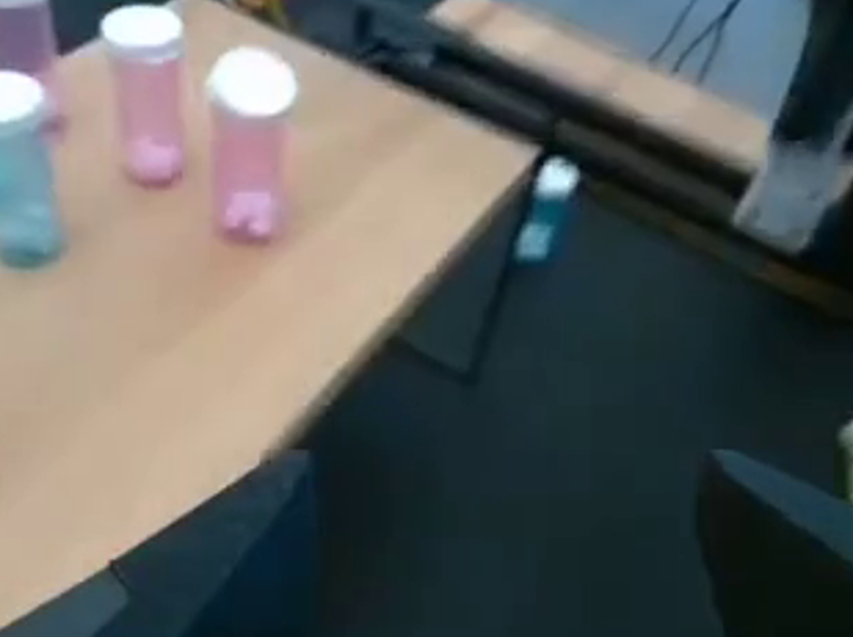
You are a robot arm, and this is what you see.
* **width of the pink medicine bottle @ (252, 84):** 23 millimetres
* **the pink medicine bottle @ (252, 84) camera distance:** 282 millimetres
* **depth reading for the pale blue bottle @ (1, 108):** 260 millimetres
